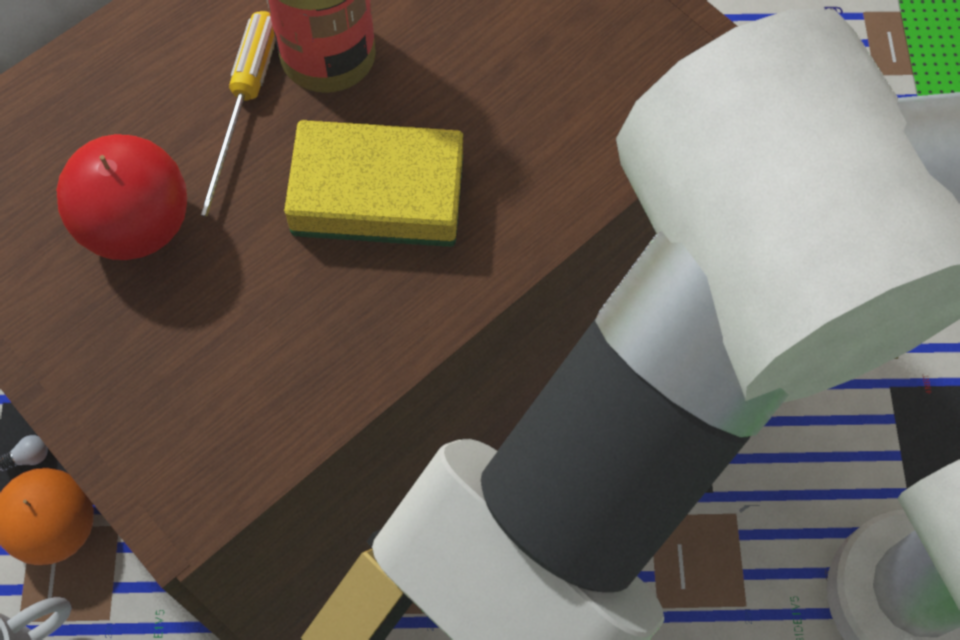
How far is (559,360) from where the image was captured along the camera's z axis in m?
0.829

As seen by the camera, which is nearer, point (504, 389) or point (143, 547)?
point (143, 547)

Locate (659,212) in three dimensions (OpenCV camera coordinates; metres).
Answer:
(0.060, -0.036, 0.407)

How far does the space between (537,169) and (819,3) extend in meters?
0.567

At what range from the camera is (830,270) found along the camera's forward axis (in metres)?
0.358

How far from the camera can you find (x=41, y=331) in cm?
64.7

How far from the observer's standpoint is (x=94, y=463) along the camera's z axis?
24.33 inches

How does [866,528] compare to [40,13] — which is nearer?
[866,528]

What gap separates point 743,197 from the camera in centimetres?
37.4

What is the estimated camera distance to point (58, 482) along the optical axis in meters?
0.882

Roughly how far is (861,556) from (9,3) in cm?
80.6

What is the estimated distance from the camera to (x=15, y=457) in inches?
36.62

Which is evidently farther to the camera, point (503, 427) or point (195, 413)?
point (503, 427)

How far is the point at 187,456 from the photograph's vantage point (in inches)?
24.43

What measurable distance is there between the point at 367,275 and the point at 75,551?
15.13 inches

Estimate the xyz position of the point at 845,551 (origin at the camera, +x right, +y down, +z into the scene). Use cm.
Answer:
(26.8, 17.0, 89.4)

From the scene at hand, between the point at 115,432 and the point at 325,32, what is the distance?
0.240m
